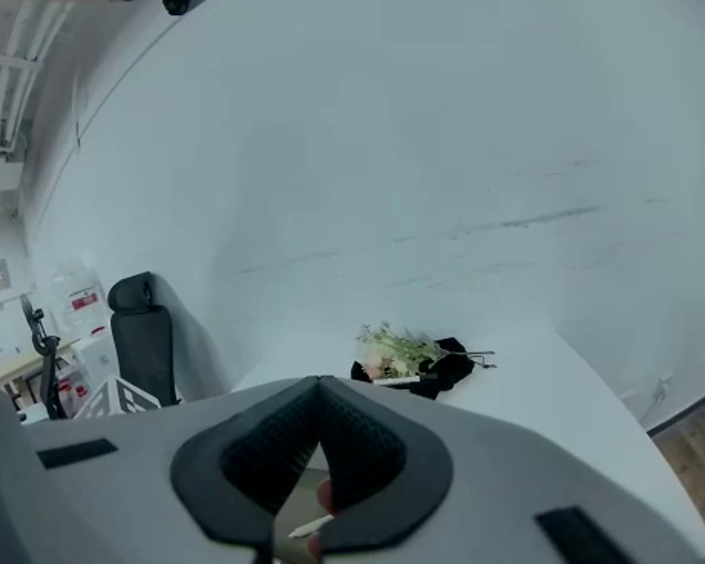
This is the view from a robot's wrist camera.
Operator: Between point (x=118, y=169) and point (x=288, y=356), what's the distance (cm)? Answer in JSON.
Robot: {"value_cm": 119.0}
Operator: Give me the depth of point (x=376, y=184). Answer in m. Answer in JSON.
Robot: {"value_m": 0.536}
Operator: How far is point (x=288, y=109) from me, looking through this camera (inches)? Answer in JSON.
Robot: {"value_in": 20.2}
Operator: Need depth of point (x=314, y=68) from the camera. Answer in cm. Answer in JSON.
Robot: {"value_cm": 46.4}
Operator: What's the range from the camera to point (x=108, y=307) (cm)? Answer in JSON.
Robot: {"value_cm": 102.3}
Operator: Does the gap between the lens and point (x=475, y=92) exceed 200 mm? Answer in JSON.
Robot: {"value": true}
